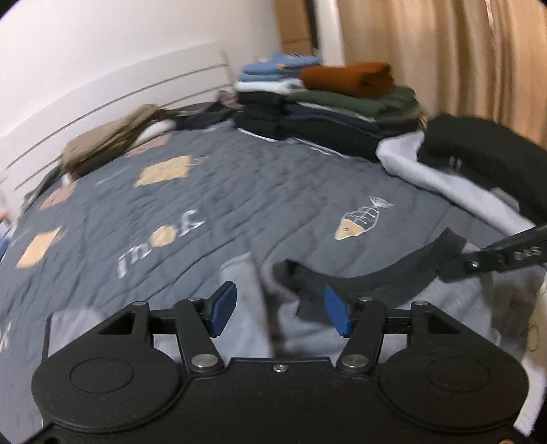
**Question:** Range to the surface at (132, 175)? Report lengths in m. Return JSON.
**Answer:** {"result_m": 0.83}

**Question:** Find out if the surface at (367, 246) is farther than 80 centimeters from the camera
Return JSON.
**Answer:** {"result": false}

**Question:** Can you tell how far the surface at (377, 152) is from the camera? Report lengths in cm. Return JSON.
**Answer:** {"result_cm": 53}

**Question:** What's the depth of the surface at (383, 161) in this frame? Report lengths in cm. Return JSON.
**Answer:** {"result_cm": 51}

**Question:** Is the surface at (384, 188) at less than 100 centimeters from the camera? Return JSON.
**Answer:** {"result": true}

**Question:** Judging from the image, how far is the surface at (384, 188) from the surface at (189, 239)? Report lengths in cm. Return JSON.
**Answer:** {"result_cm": 39}

